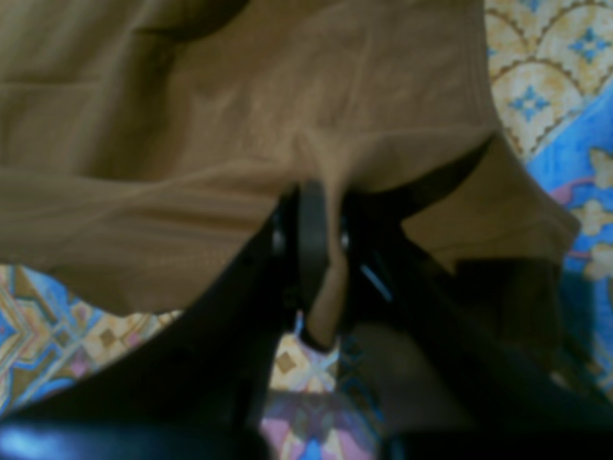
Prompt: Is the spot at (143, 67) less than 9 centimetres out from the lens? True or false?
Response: false

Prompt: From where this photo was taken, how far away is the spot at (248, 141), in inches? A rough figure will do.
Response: 6 inches

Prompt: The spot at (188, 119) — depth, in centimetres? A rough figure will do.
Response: 17 centimetres

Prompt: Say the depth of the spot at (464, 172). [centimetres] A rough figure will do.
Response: 13 centimetres

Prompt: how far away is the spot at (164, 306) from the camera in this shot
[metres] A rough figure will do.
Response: 0.17 metres

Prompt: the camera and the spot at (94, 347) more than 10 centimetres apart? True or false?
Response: true

